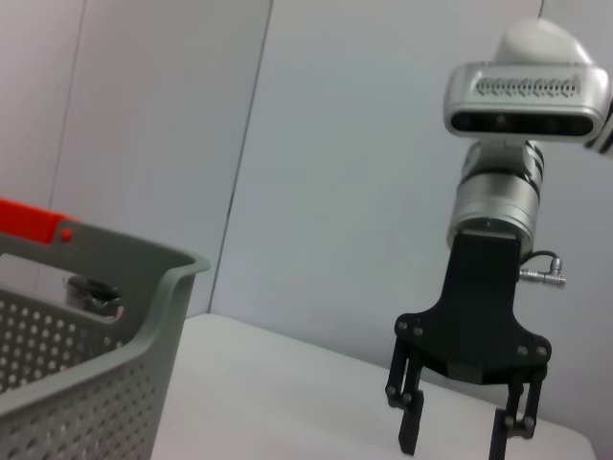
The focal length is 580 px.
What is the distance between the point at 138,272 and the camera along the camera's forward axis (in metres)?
0.389

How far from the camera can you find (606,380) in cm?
82.4

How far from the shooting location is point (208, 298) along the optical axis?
3.133ft

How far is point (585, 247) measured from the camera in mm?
824

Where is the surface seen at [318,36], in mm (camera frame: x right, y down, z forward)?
(27, -303, 898)

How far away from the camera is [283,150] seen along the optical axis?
92.1 centimetres

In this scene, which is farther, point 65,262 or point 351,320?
point 351,320

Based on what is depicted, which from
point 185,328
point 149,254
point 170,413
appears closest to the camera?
point 149,254

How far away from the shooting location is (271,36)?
0.915 metres

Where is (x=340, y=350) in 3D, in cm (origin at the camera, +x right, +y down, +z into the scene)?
(6.2, 18.2, 91.5)

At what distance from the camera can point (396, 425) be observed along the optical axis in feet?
2.221

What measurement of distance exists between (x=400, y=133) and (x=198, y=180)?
308 millimetres

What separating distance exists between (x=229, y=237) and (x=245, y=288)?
88 millimetres

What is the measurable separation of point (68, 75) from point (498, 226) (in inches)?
16.53

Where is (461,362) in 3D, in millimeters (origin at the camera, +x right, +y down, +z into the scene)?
(107, 86, 392)

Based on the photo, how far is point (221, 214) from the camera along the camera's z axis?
0.926 m

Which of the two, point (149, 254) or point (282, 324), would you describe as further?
point (282, 324)

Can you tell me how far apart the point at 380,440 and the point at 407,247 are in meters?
0.331

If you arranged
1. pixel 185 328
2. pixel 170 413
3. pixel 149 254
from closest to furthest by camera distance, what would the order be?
pixel 149 254, pixel 170 413, pixel 185 328

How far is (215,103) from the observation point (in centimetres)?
83.4

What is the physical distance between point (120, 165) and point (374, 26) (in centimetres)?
44.4

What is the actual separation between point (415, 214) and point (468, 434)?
32.3cm

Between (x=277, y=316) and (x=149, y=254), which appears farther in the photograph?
(x=277, y=316)
